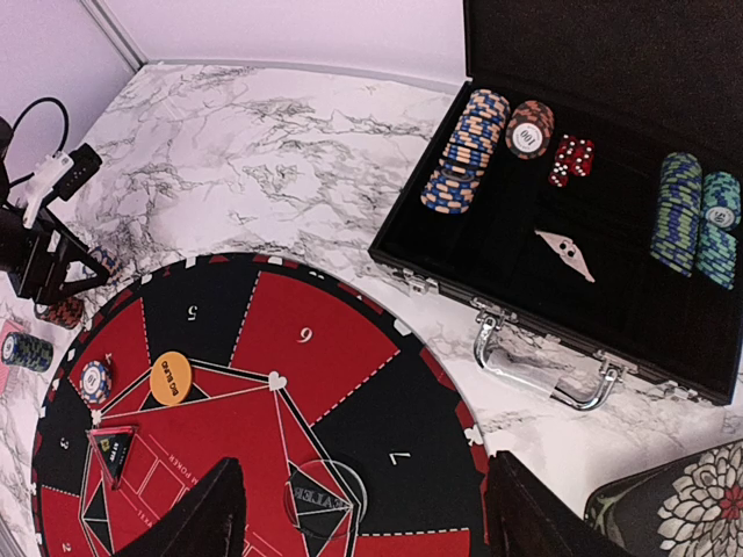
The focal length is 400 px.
Which of these is nearer to the robot's fingertips: the orange disc or the black case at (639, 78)?
[A] the orange disc [B] the black case
[A]
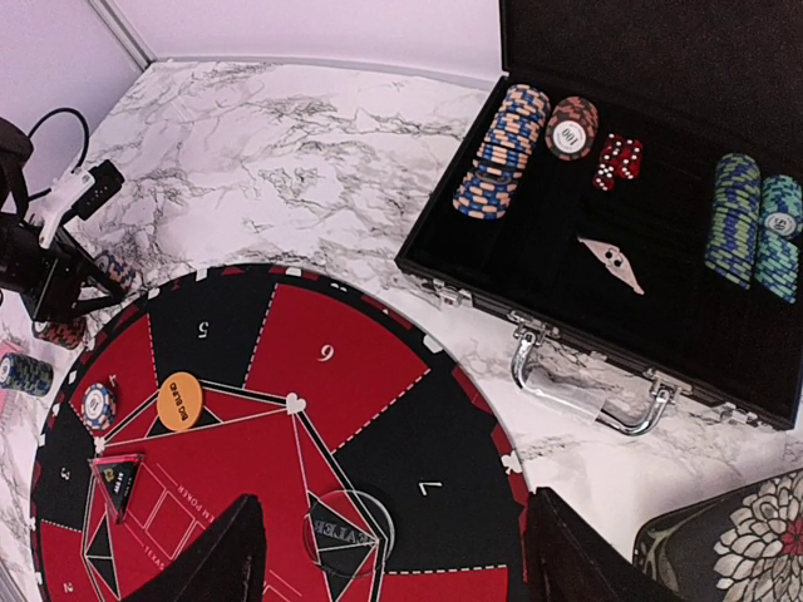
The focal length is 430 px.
Which of these is nearer to the robot's fingertips: the black case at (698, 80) or the orange disc?
[A] the orange disc [B] the black case
[A]
